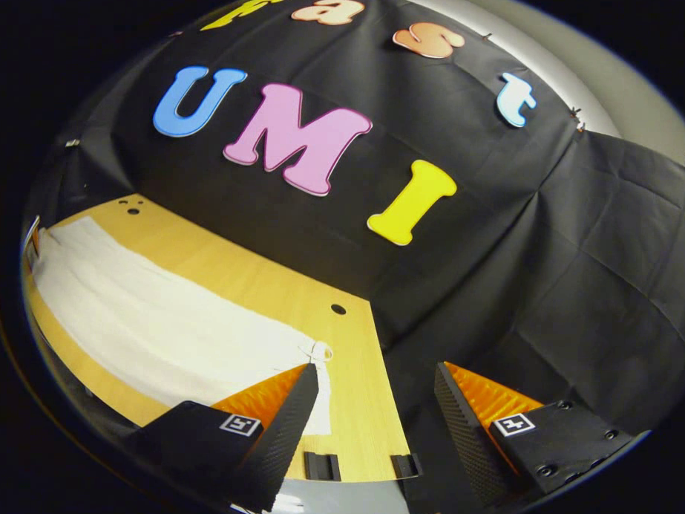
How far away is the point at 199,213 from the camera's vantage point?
0.371m

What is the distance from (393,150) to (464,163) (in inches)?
5.18

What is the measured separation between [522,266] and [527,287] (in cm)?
5.4

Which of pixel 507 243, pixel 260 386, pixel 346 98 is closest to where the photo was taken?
pixel 260 386

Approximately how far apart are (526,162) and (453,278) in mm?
325

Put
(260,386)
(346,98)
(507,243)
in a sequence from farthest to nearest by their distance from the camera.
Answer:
(507,243) > (346,98) > (260,386)

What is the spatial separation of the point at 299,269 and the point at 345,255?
90 mm

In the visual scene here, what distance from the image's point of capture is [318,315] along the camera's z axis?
371 millimetres

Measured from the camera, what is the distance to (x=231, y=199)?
360 mm

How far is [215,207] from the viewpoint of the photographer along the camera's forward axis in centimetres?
36.6

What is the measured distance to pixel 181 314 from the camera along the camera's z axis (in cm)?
24.5

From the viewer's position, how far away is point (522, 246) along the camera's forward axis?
0.391 m

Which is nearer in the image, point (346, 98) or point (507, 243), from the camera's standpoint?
point (346, 98)

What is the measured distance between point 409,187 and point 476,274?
244 millimetres

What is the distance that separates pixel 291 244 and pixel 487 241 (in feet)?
1.220

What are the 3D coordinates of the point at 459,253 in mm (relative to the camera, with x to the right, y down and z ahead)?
(220, -8, 412)

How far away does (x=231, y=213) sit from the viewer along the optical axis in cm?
37.2

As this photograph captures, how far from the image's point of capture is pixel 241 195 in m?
0.358

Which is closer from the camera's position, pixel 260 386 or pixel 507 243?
pixel 260 386

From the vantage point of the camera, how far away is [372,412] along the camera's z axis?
0.243m

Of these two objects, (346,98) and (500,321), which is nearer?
(346,98)

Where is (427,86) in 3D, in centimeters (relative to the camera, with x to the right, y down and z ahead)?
(13.2, -33.9, 29.2)

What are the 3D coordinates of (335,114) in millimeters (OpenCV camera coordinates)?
(-19, -250, 307)
